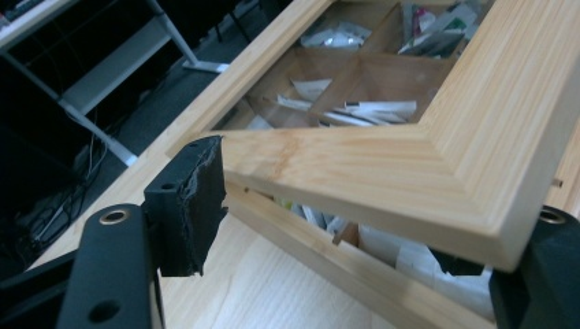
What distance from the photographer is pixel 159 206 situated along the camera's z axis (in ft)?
0.246

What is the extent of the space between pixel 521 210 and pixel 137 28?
220.8 centimetres

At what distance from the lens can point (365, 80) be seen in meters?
0.244

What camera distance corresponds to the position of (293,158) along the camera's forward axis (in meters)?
0.121

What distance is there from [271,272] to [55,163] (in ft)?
5.017

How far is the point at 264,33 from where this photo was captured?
0.496 metres

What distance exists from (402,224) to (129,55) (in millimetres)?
2067

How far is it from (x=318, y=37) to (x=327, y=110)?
103 millimetres

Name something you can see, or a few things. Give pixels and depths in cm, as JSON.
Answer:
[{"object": "lid", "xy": [382, 165], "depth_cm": 8.6}]

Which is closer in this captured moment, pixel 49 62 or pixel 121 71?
pixel 49 62

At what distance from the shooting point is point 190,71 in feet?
6.777

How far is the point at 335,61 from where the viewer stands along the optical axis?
253 millimetres

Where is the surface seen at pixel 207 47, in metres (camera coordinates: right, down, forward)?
(-0.625, -0.887, 2.236)

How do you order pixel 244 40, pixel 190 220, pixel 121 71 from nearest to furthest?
pixel 190 220 → pixel 121 71 → pixel 244 40

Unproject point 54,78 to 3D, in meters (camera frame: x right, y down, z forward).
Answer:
(-1.272, -0.463, 1.587)

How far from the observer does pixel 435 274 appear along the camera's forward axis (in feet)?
0.406

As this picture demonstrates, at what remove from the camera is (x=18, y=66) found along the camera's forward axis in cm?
135.6

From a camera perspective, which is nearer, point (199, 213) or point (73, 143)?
point (199, 213)
